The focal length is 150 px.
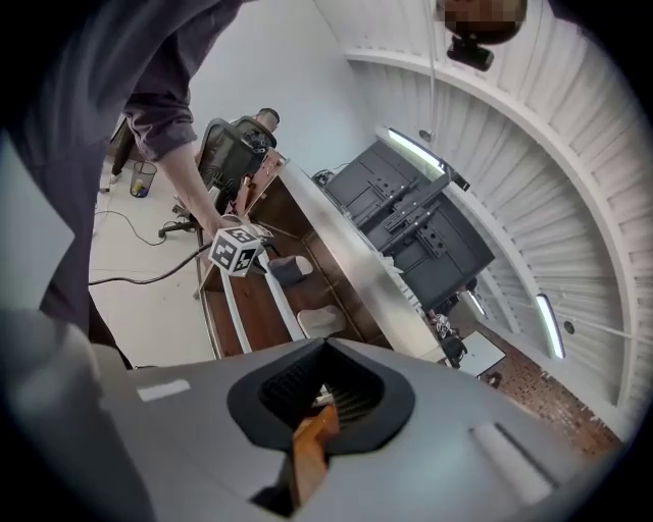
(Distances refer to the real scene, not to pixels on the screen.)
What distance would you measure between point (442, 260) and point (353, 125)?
2835mm

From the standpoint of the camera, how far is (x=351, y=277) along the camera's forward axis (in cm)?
32.4

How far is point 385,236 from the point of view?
35.63 inches

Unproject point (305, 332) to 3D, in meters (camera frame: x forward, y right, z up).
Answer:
(0.413, -0.062, -0.204)

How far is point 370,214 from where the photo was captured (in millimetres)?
875

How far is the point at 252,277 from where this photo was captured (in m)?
0.83

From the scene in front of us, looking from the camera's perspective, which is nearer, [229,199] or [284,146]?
[229,199]

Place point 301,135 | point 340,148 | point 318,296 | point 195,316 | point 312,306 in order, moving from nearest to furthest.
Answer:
1. point 312,306
2. point 318,296
3. point 195,316
4. point 301,135
5. point 340,148

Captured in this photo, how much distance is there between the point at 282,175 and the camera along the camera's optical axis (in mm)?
513

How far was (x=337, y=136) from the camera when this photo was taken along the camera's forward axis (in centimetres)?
225.2

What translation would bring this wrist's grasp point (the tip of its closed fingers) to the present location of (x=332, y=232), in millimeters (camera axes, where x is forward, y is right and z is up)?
(256, 18, 120)

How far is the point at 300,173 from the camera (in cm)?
46.6

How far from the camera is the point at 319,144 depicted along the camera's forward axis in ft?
7.32

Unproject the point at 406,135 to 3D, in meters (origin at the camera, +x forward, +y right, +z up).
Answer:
(2.111, 1.408, 2.252)

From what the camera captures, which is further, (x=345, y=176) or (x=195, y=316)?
(x=345, y=176)

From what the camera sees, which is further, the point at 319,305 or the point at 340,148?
the point at 340,148

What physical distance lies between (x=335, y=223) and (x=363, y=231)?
0.64 m

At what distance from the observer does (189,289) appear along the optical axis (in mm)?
873

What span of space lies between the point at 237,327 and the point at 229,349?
28.6 cm

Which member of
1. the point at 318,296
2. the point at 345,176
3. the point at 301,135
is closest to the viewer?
the point at 318,296

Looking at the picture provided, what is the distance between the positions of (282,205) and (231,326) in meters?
0.76

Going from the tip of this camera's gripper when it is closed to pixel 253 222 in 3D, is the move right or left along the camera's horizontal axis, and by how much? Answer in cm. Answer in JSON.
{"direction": "left", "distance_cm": 32.3}

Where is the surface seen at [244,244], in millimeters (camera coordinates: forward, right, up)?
(274, -160, 33)

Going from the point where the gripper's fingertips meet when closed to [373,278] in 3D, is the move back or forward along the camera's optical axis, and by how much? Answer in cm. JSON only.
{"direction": "forward", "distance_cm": 19.4}

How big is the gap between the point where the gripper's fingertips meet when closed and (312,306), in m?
0.50

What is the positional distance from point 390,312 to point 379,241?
2.338 feet

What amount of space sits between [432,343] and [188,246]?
1.62 meters
